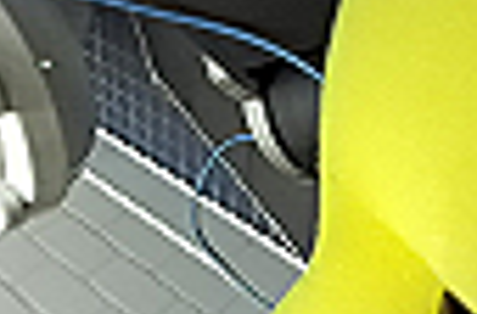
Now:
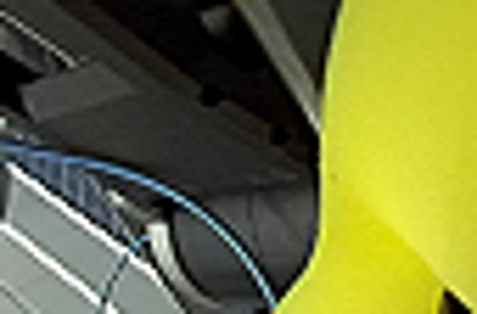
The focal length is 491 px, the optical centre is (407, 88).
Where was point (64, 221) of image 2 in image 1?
[135, 167]
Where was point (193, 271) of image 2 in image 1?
[288, 142]
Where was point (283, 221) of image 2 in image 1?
hidden
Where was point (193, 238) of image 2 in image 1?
[289, 110]
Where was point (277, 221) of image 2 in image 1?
hidden
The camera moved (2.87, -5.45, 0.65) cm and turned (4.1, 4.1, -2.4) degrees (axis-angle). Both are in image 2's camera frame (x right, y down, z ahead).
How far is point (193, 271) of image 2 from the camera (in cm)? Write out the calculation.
Same point in image 1: (288, 142)
Lens distortion: small
With the camera's turn undone = (288, 142) rotated by (-4.1, -4.1, 2.4) degrees = (246, 173)
Parallax in y = 173 - 271 = -98 px
Pixels from centre = 173 - 88 = 85 px
Depth = (focal length * move down - pixels from centre * move ahead) / parallax = (491 * (-5.45) - 85 * 0.65) / (-98) = (-2675.95 - 55.25) / (-98) = -2731.2 / (-98) = 27.9 cm
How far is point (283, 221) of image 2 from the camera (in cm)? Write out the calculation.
Same point in image 1: hidden, so can't triangulate
Depth: about 23.8 cm
